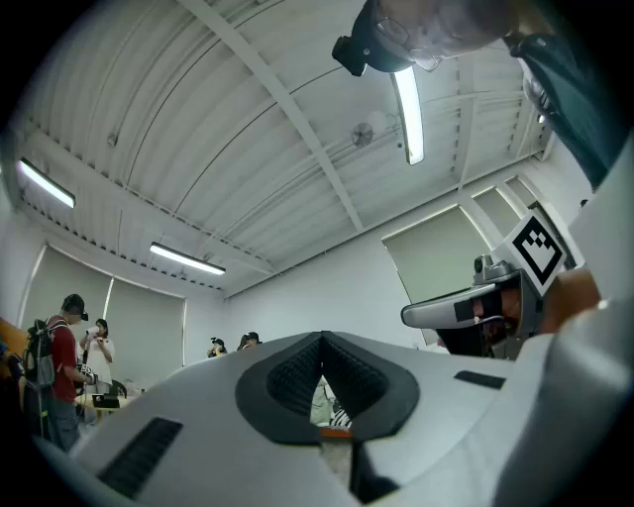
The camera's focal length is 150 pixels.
Point x=197, y=223 vs point x=414, y=161: is the first one nearer the camera?
A) No
B) Yes
=> A
Is point x=392, y=263 nearer than 8 feet to the camera or not?
A) No
B) Yes
=> B
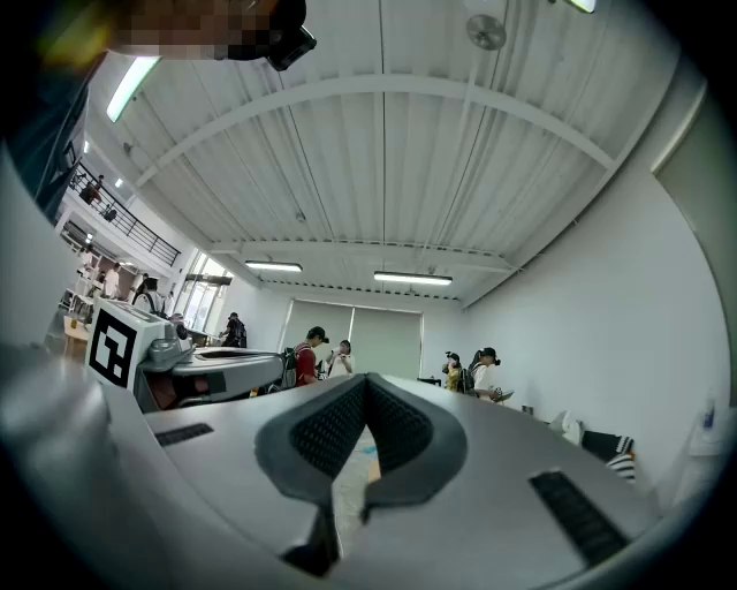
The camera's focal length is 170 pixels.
Point x=222, y=199 vs point x=465, y=354: is the first one nearer the camera?
A) No
B) Yes
=> B
Is point x=506, y=373 nearer than 4 feet to the camera or not?
A) No
B) Yes
=> A
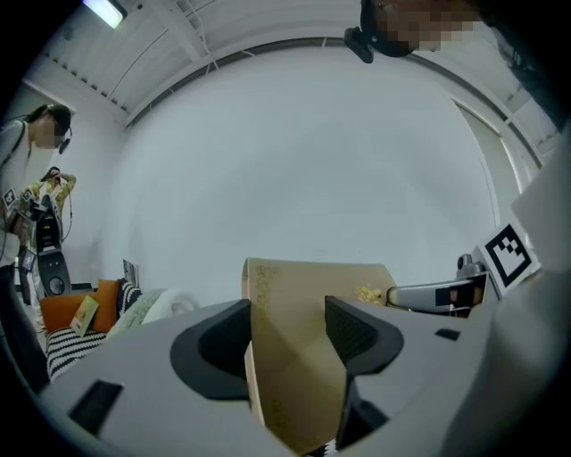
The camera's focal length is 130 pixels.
Point x=387, y=209 vs point x=245, y=162: is the first one nearer the camera?
A) No
B) Yes
=> B
Is point x=350, y=148 nearer than 2.6 feet to the camera or not?
A) Yes
B) No
=> A
